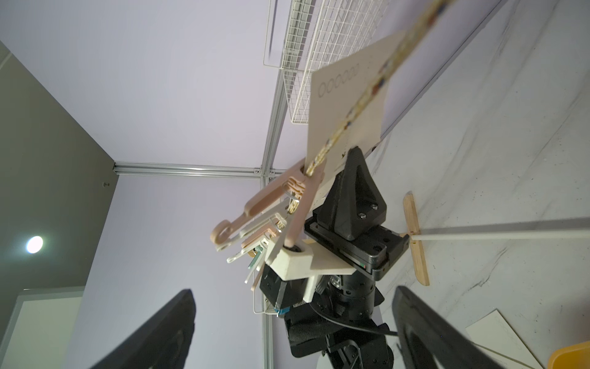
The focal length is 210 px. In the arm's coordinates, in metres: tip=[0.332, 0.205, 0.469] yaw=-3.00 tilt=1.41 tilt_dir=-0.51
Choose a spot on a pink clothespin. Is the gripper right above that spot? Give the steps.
Pink clothespin: pixel (265, 198)
Where the gripper would land: right of the image
Error right in the image ~ -0.029 m
Error up in the image ~ 0.046 m
Image right, in the arm's axes = (cos(yaw), sin(yaw)) = (cos(-3.00), sin(-3.00)) = (-0.990, -0.141)
Image up, in the arm's axes = (-sin(yaw), cos(yaw)) = (0.141, -0.990)
Move = error right * image right + error up * image up = -0.029 * (-0.990, -0.141) + 0.046 * (0.141, -0.990) = (0.035, -0.041) m
New position = tip + move = (0.332, 0.205) + (0.035, -0.041) = (0.367, 0.164) m
Distance to move = sqrt(0.035**2 + (-0.041)**2) = 0.054 m
Lined up (within 0.02 m)? 0.054 >= 0.02, so no
